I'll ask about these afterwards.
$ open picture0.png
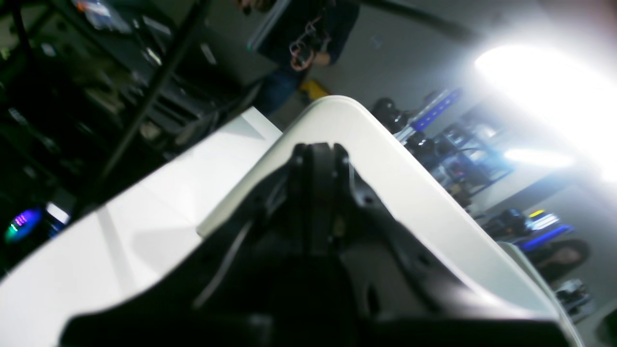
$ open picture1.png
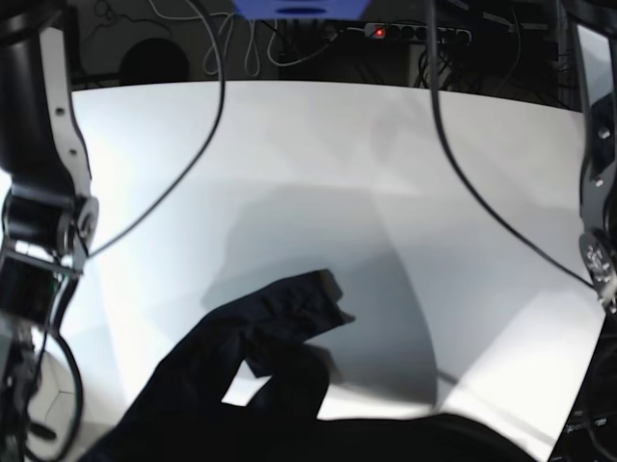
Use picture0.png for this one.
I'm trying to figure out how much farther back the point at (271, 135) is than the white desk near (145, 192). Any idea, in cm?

~61.3 cm

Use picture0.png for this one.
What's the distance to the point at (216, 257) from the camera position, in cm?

~6.3 cm

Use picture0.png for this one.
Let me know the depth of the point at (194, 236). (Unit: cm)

~59.5 cm

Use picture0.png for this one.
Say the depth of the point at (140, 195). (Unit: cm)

~57.9 cm

